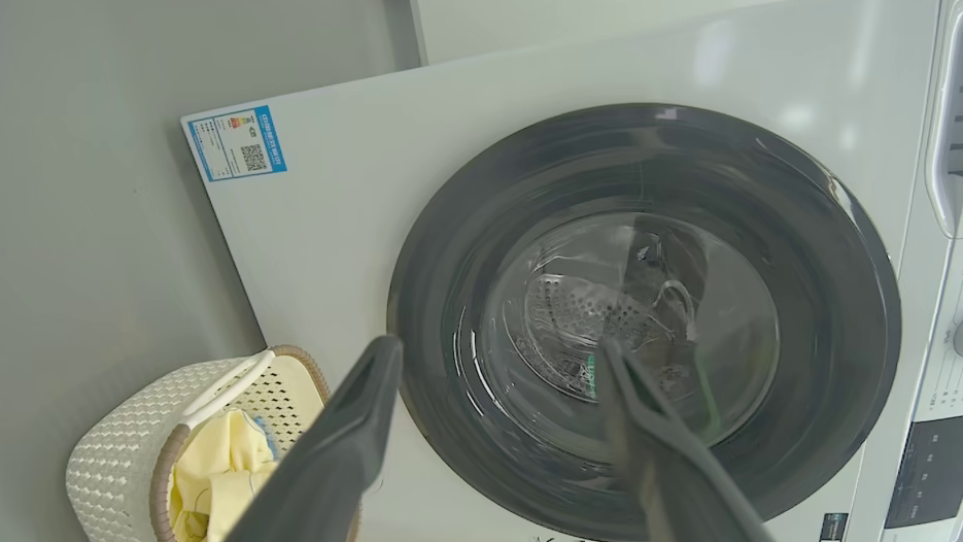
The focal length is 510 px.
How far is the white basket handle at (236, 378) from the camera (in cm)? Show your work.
True span ≈ 9.9 cm
Endpoints: (184, 424), (271, 349)
Span in pixels = √((271 − 184)² + (424 − 349)²) = 115 px
Depth = focal length × true span ÷ span in pixels = 510 × 9.9 ÷ 115 = 43.9 cm
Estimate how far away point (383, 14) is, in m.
1.041
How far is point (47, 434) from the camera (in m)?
0.410
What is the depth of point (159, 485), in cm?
35.7
